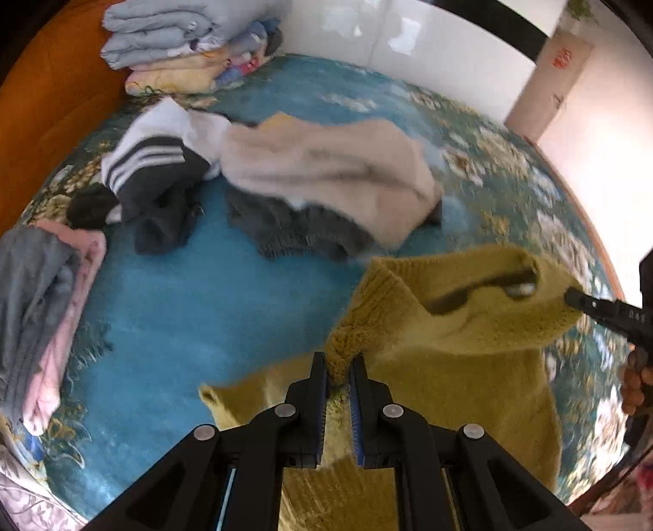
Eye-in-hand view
Q1. Looking at this photo, is the beige garment at pixel (330, 169) or the surface at (196, 424) farther from where the picture was taken?
A: the surface at (196, 424)
B: the beige garment at pixel (330, 169)
A1. B

Q2. What's the distance from my viewpoint to the blue floral bedspread at pixel (194, 306)?
A: 29.5 cm
B: 61.3 cm
C: 88.3 cm
D: 42.5 cm
A2. A

Q3. More than 20 cm between the camera and the surface at (259, 369)?
A: No
B: Yes
A3. B

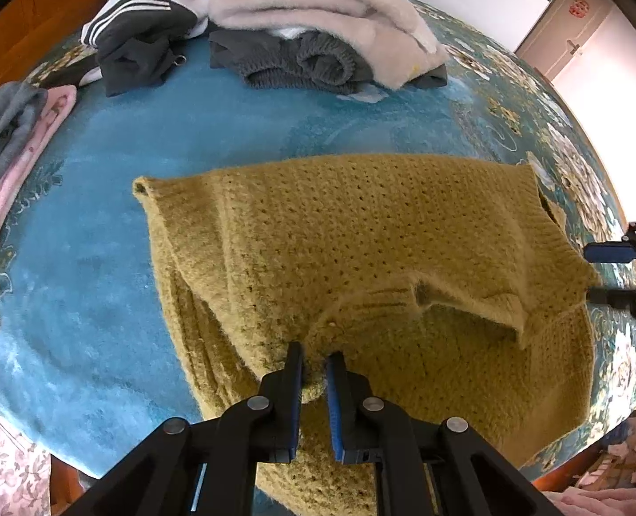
Q4. Looking at this photo, is the blue floral bedspread at pixel (83, 277) or the surface at (454, 385) farther from where the picture was taken?
A: the blue floral bedspread at pixel (83, 277)
B: the surface at (454, 385)
A4. A

Q5. What's the distance from my viewpoint to the mustard-yellow knitted sweater at pixel (350, 242)?
A: 14.2 cm
B: 21.5 cm
C: 9.5 cm
D: 32.3 cm
A5. A

Q6. More than 60 cm between the camera and the dark grey knit at pixel (300, 61)?
A: No
B: Yes
A6. A

